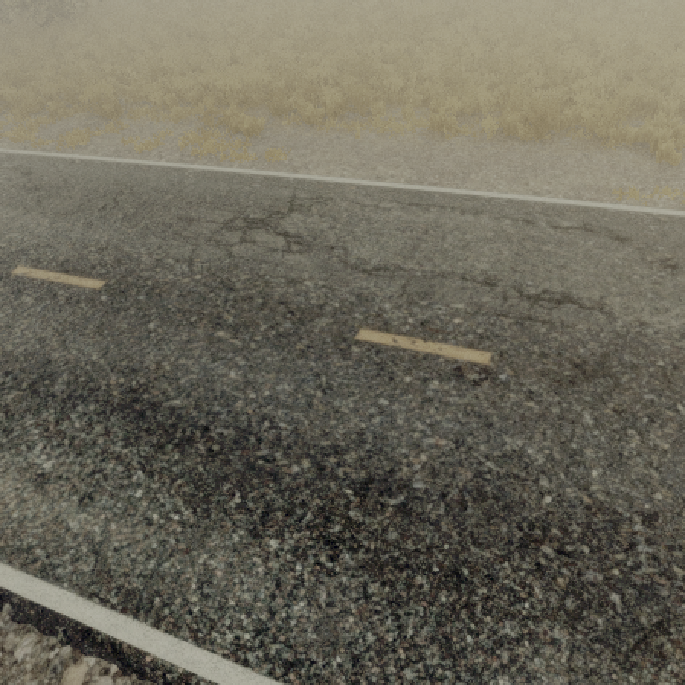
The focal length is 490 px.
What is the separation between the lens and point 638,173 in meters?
7.93

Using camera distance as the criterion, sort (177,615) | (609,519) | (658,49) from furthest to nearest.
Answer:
(658,49) → (177,615) → (609,519)

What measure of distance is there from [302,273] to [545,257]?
11.2 ft

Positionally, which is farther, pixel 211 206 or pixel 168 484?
pixel 211 206

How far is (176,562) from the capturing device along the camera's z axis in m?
4.60

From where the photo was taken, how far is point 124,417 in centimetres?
585

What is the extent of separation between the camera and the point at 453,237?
282 inches

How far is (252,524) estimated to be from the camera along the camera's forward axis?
4.68 meters

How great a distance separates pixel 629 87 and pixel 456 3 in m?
8.59

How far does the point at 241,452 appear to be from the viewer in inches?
206

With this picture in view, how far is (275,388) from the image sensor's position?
5711 millimetres

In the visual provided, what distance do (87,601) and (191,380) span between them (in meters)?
2.41

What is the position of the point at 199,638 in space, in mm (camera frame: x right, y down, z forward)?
(-1168, 2462, 4138)

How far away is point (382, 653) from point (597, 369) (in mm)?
3514

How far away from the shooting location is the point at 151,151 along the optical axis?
11374 mm

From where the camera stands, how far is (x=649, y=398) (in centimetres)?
468

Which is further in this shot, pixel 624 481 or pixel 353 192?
pixel 353 192

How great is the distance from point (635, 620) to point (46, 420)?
20.8 ft

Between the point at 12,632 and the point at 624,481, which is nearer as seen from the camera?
the point at 624,481

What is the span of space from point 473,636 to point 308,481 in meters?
2.02

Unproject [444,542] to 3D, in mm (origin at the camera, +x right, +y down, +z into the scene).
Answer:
(913, 1767, 4179)

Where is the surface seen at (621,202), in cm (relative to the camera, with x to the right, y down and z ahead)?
(446, -223, 739)

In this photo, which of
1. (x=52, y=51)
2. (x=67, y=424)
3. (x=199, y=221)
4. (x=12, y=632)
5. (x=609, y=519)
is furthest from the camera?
(x=52, y=51)
